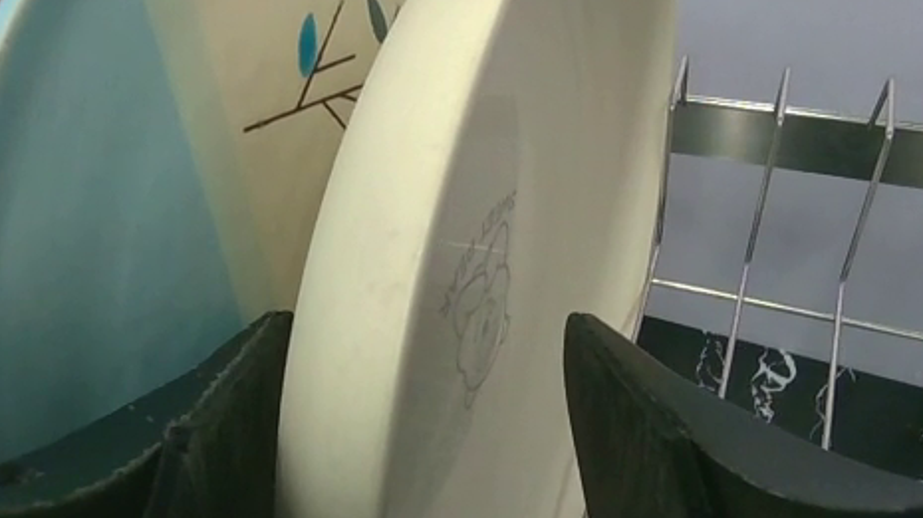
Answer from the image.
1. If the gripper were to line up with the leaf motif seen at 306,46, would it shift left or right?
Left.
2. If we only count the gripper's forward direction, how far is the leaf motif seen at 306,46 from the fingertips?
About 4.8 centimeters.
